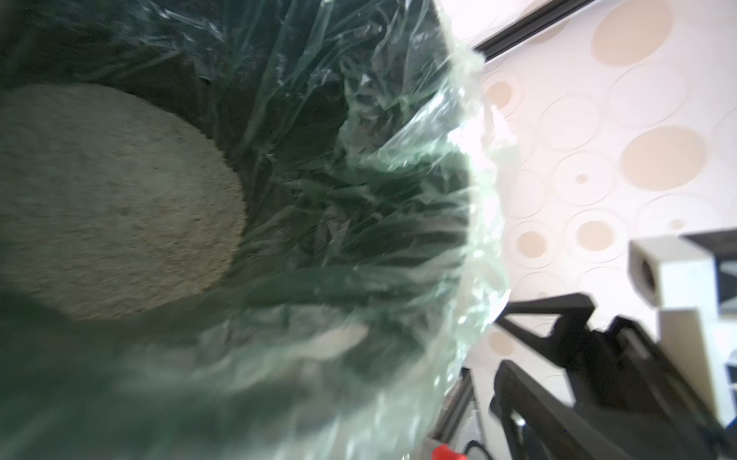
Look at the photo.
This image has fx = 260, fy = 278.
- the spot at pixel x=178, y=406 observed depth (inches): 2.2
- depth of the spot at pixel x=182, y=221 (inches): 8.8
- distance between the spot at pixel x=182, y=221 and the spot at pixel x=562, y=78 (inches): 28.2
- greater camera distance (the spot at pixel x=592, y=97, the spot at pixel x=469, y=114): spot at pixel x=592, y=97
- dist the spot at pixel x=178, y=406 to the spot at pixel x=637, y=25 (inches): 30.8
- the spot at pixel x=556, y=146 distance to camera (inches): 21.9
